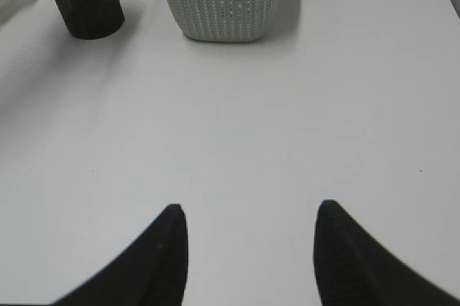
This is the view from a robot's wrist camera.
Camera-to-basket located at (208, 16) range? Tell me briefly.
Close to 488 millimetres.
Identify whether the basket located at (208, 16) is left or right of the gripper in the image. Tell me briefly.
Left for the basket located at (208, 16).
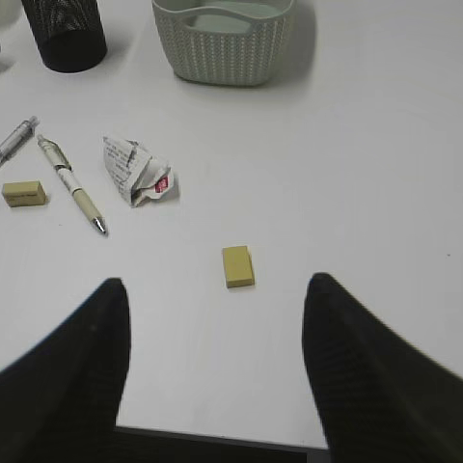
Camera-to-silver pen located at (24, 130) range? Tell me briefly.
Close to 482 millimetres.
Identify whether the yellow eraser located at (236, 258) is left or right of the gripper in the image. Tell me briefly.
Right for the yellow eraser located at (236, 258).
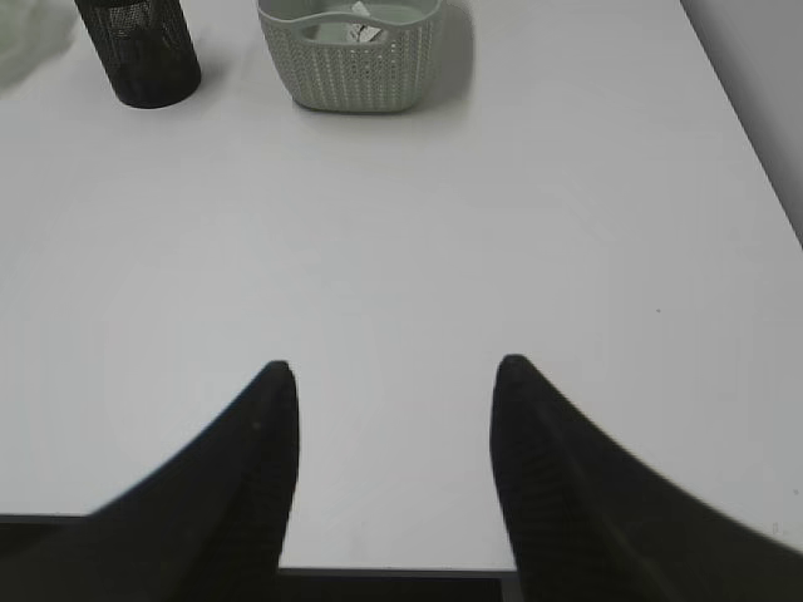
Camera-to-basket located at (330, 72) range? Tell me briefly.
Close to 488 millimetres.
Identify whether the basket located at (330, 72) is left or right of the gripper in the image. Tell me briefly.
Left for the basket located at (330, 72).
